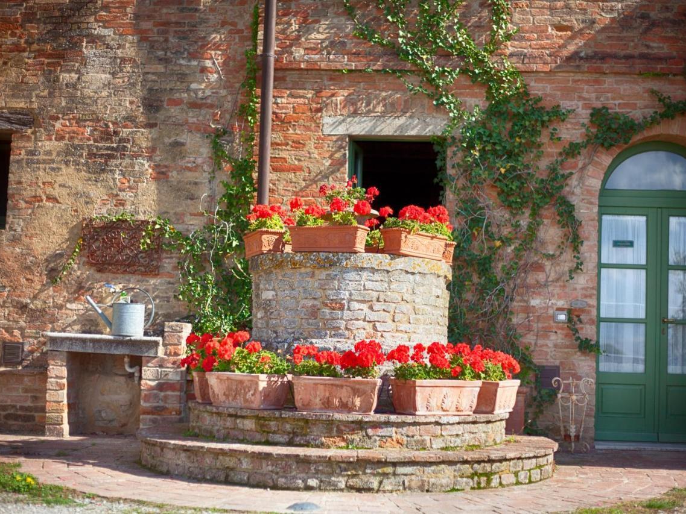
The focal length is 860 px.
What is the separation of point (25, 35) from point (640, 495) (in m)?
7.45

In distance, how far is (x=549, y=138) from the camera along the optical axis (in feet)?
27.8

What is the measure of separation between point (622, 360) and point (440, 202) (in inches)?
94.7

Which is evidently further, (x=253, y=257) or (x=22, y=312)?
(x=22, y=312)

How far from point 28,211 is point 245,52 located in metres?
2.80

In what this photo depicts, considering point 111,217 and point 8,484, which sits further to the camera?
point 111,217

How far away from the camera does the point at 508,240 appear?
840cm

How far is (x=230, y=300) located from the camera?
8607mm

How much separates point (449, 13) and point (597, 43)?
150 cm

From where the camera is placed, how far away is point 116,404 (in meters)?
8.42

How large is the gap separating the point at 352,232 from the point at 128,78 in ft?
12.0

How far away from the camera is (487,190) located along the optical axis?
27.9 ft

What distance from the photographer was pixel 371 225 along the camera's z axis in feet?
23.0

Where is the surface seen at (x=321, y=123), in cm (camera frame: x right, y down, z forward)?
(-21, -135, 862)

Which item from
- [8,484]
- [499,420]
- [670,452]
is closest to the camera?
[8,484]

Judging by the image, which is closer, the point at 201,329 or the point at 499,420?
the point at 499,420

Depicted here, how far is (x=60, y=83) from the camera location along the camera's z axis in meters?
9.00

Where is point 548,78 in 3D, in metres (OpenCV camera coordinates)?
(2.05, -1.78, 8.51)

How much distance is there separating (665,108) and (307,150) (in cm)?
356

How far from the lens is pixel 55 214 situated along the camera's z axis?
8.89 metres

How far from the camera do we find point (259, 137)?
28.2 ft

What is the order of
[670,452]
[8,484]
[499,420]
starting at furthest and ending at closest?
[670,452]
[499,420]
[8,484]

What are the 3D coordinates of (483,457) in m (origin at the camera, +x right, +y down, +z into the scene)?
(0.93, 1.33, 5.67)
